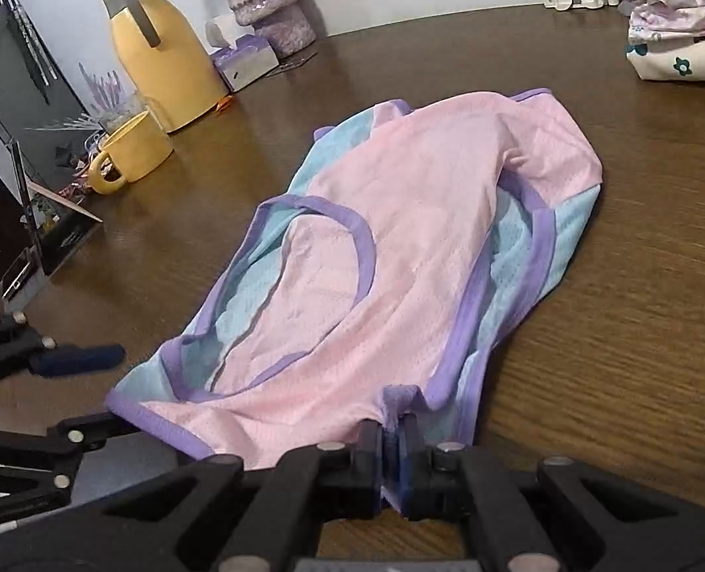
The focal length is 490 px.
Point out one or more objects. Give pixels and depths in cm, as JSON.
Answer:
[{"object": "vest", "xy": [426, 227], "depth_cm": 26.6}]

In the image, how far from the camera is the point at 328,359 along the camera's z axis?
0.228m

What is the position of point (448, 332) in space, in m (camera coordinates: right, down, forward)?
(0.043, 0.021, 0.221)

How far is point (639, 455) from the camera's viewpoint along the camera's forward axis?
0.149 m

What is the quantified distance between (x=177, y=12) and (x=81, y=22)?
5.112 feet

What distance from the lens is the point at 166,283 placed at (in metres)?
0.408

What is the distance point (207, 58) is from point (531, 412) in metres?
0.838

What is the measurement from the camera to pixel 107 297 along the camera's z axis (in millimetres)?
452

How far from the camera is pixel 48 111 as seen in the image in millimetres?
2546

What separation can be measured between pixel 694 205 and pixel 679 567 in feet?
0.765

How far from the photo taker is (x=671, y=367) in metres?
0.165

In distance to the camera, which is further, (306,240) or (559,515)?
(306,240)

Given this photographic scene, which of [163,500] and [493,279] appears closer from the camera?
[163,500]

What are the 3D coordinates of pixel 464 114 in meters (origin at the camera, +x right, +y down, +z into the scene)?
(0.072, -0.114, 0.308)

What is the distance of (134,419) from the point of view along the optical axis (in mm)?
232

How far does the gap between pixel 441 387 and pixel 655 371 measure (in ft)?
0.291

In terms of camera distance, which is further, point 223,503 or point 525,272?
point 525,272

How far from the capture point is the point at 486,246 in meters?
0.242
